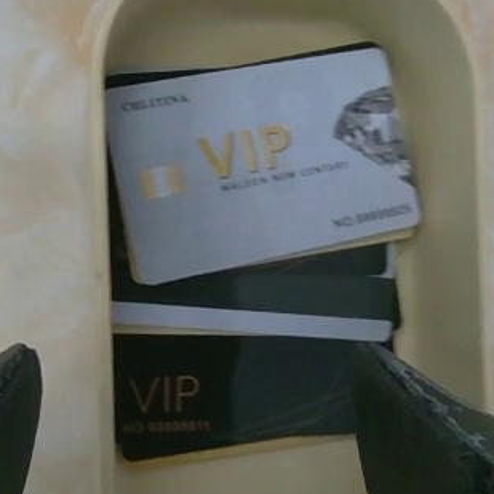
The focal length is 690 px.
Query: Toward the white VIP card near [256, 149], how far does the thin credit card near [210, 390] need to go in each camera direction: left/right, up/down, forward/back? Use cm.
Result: Right: 1 cm / up: 7 cm / back: 0 cm.
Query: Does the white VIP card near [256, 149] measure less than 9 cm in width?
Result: Yes.
